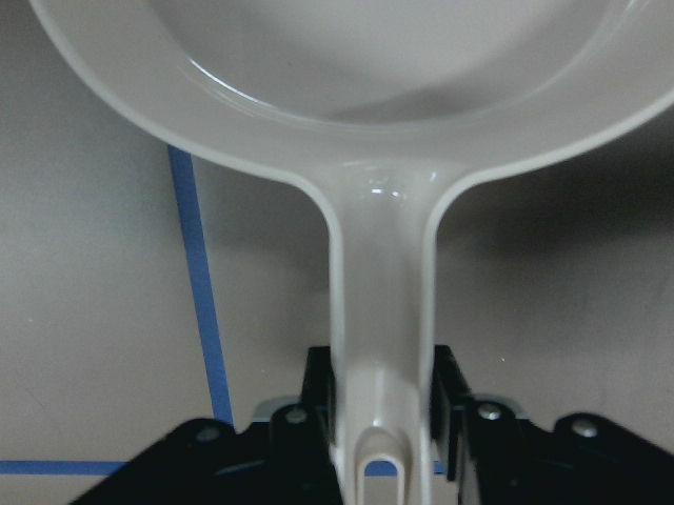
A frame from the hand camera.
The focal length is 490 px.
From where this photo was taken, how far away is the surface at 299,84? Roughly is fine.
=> Approximately 19 centimeters
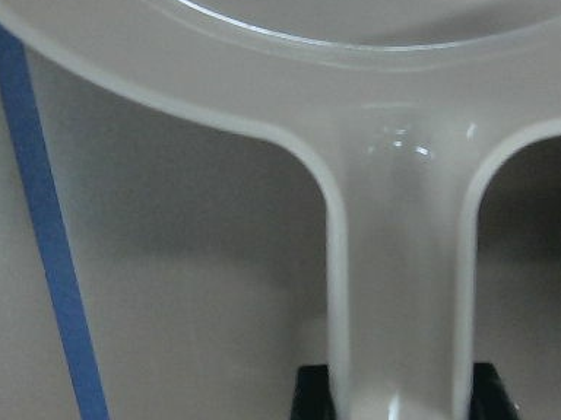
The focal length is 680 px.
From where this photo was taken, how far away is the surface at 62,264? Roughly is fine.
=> Approximately 22 centimeters
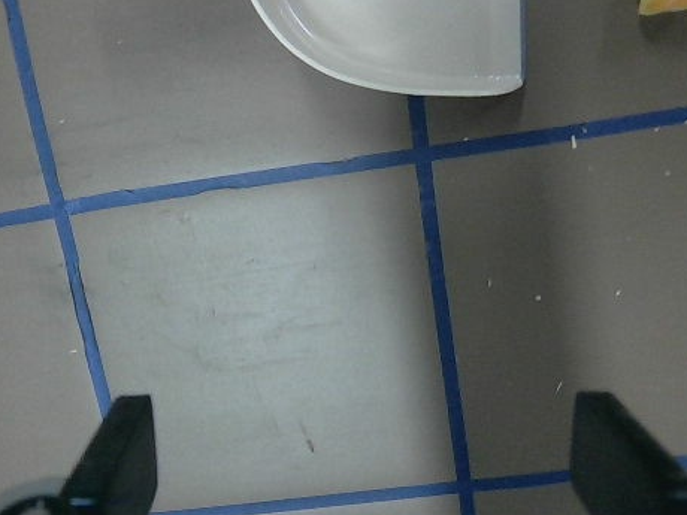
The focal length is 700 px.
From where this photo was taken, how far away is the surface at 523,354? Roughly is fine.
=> Approximately 47 centimeters
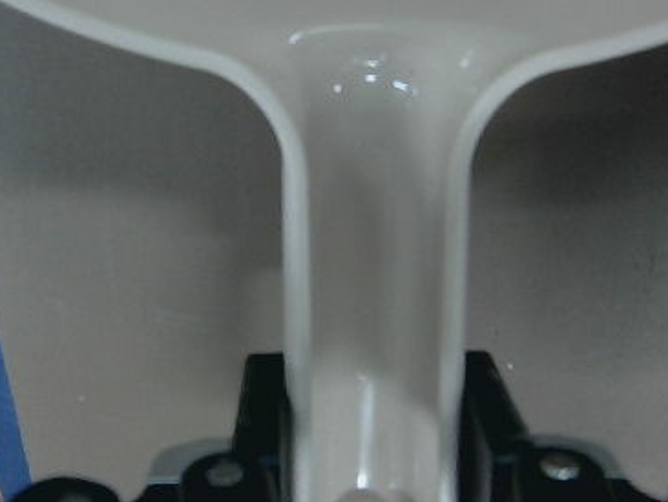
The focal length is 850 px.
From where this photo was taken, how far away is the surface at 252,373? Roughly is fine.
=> Approximately 15 centimeters
